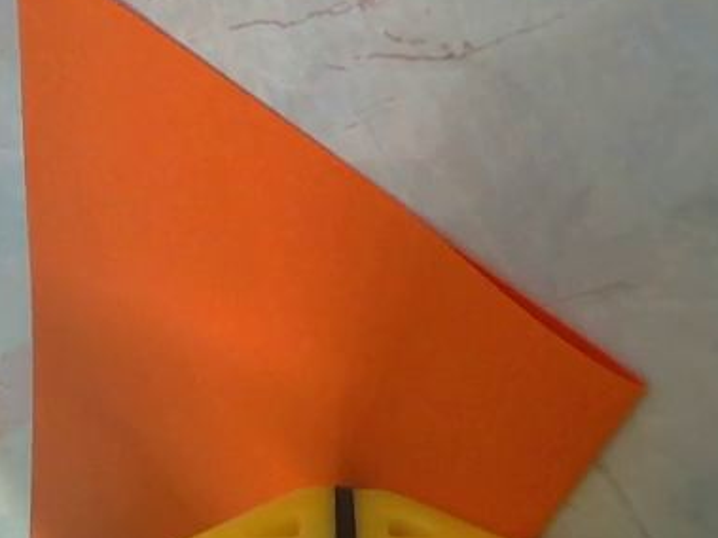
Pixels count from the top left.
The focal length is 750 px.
is the sheet seen at (249, 341) closer than 2 inches to the camera
True or false?

False

Between pixel (65, 506) and pixel (235, 196), which is at greater depth?

Pixel (65, 506)

How much distance separates the camera from pixel (707, 358)?

Approximately 2.3 inches

Please report the distance between the lens and pixel (8, 161).

Approximately 5.0 inches

How far is the sheet seen at (249, 341) from pixel (251, 521)?

Approximately 1.0 inches

Calculate the distance from pixel (180, 514) to pixel (8, 161).

Approximately 2.7 inches

i need the depth for pixel (180, 514)

Approximately 5.2 inches

Okay, pixel (664, 118) versus pixel (251, 521): which one's closer to the camera?

Pixel (664, 118)

